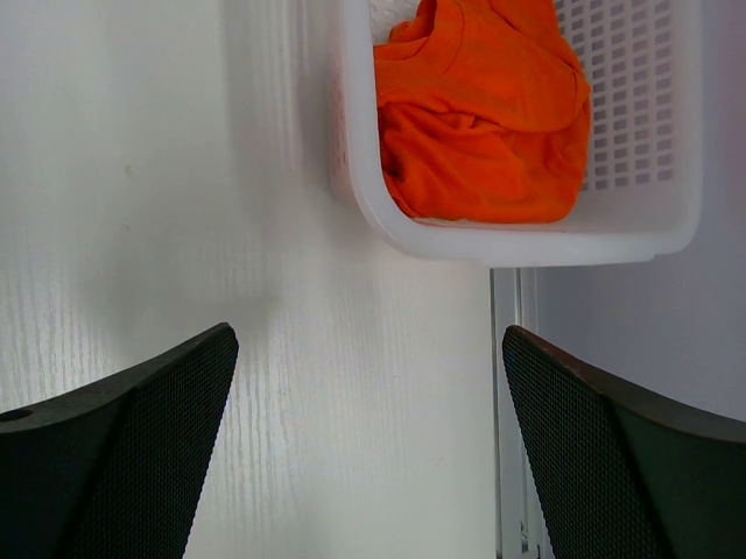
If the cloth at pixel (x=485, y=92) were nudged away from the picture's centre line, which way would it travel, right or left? right
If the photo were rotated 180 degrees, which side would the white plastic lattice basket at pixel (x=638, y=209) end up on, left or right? left
